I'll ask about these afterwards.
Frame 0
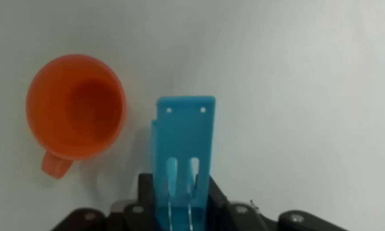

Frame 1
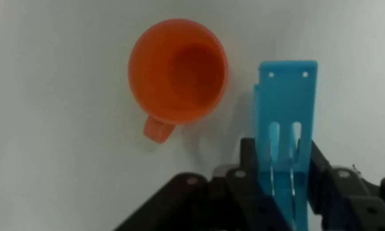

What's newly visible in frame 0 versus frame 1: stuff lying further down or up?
up
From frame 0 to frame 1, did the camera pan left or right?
left
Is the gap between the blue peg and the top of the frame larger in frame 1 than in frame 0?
no
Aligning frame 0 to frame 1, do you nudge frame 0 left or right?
right
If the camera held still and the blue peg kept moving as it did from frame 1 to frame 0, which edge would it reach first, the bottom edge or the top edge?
the bottom edge
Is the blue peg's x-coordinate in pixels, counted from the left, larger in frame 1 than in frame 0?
yes
